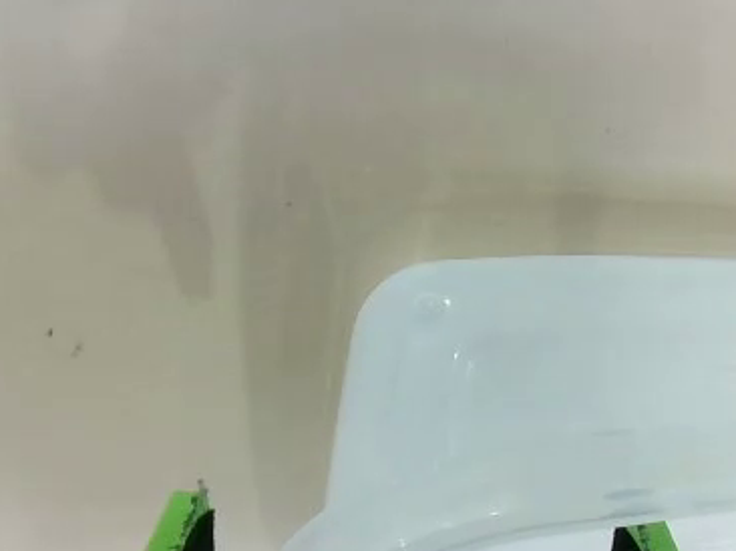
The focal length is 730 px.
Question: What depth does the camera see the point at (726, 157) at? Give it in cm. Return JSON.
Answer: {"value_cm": 16.7}

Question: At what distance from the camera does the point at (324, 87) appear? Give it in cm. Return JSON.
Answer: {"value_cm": 15.4}

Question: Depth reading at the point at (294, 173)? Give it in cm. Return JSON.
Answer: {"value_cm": 16.2}

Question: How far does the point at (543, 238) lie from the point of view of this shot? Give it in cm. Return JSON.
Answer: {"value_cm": 17.4}

